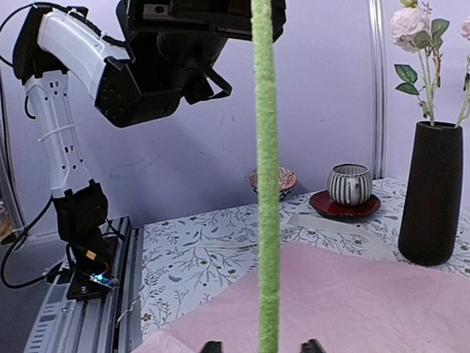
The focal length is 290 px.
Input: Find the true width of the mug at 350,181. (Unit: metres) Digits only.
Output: 0.095
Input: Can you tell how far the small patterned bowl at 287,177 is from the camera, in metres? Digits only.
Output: 0.714
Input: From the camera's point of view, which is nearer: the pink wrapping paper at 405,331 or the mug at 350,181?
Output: pink wrapping paper
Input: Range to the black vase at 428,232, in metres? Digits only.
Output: 0.378
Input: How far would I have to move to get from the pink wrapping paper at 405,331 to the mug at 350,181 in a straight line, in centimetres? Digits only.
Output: 34.4
